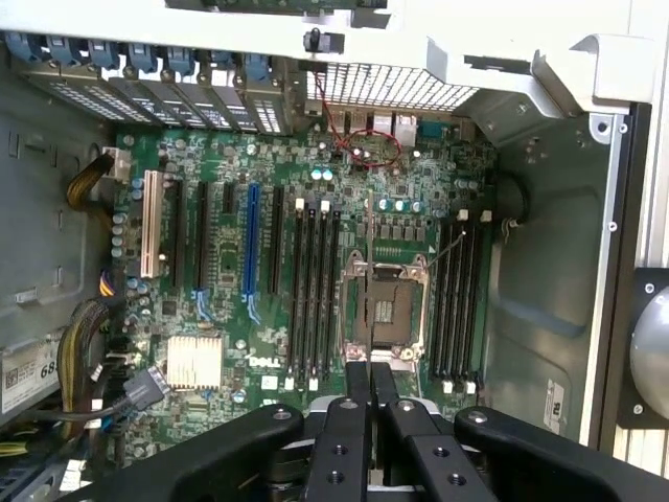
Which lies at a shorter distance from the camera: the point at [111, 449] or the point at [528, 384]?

point at [528, 384]

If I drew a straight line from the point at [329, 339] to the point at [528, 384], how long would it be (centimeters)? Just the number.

15.7

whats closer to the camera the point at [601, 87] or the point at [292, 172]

point at [601, 87]

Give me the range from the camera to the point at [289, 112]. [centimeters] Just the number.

29.1

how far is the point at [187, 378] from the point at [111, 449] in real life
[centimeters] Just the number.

9.0

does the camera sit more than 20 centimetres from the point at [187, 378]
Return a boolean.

true

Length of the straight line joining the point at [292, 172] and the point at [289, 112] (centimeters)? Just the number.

6.4

